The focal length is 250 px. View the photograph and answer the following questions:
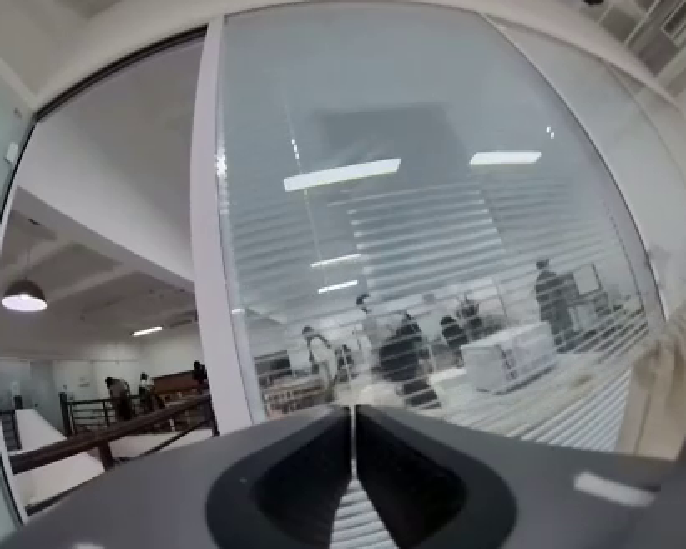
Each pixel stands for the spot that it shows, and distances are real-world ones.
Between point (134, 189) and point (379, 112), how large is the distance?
2058 millimetres

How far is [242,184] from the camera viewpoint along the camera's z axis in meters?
0.449

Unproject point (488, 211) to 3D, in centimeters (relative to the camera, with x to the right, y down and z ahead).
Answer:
(29.7, -13.3, 46.8)

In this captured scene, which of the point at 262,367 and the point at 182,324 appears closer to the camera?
the point at 262,367

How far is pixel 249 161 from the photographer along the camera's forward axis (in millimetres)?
465

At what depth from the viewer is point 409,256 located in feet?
1.423

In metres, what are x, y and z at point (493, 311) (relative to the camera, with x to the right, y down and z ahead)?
(0.273, 0.065, 0.413)

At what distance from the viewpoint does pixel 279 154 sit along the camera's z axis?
18.66 inches

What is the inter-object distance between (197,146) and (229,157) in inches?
3.15

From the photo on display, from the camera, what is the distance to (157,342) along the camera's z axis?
3.248 meters

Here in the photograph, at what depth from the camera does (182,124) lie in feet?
6.913

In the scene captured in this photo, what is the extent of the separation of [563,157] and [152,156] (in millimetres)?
2799

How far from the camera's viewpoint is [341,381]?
0.370 m

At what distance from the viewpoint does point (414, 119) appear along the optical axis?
52.2 centimetres

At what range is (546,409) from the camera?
1.176 feet

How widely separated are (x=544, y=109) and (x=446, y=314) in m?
0.763

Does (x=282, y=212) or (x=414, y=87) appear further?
(x=414, y=87)

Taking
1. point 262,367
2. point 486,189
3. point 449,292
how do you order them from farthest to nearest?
point 486,189
point 449,292
point 262,367

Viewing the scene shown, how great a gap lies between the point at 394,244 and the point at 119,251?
196.2 cm

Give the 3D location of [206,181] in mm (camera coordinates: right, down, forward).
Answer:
(-259, -179, 430)

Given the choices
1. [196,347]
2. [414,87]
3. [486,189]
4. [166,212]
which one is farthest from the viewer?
[196,347]

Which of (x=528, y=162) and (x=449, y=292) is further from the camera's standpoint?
(x=528, y=162)

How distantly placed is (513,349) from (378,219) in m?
0.345
